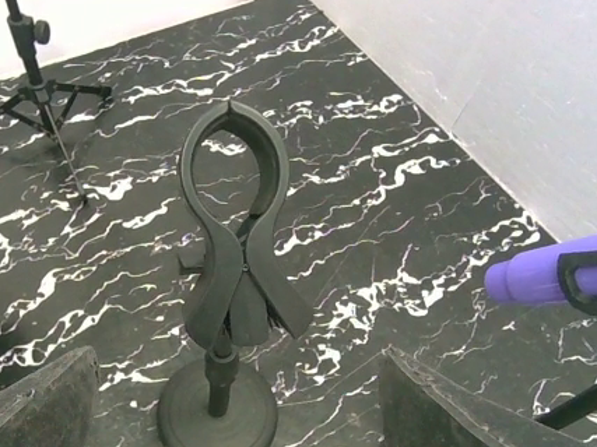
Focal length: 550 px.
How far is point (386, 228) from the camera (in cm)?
62.7
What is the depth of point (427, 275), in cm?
59.9
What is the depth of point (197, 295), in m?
0.226
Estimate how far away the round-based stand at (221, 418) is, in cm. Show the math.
Actual size ≈ 10.8 cm
Endpoints: (156, 414), (276, 423)
Size in pixels = √((276 - 156)² + (423 - 414)²) = 120 px
Distance from the camera = focal length · actual size / size in pixels = 550 · 10.8 / 120 = 49.5 cm
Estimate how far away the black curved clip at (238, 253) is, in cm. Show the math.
Actual size ≈ 9.6 cm
Endpoints: (215, 107), (253, 346)
Size in pixels = √((253 - 215)² + (346 - 107)²) = 242 px
Distance from the camera = focal length · actual size / size in pixels = 550 · 9.6 / 242 = 21.8 cm
